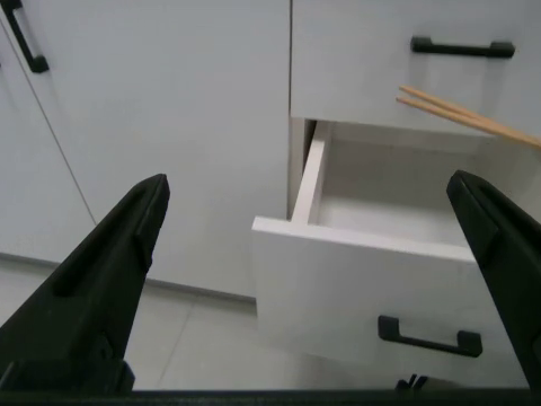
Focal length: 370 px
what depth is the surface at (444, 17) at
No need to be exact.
Roughly 38 cm
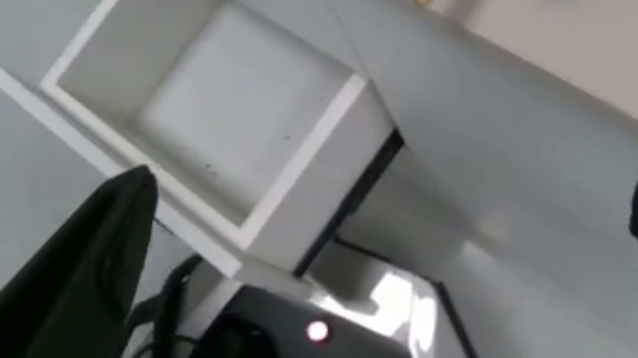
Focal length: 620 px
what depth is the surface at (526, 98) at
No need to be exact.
Roughly 31 cm
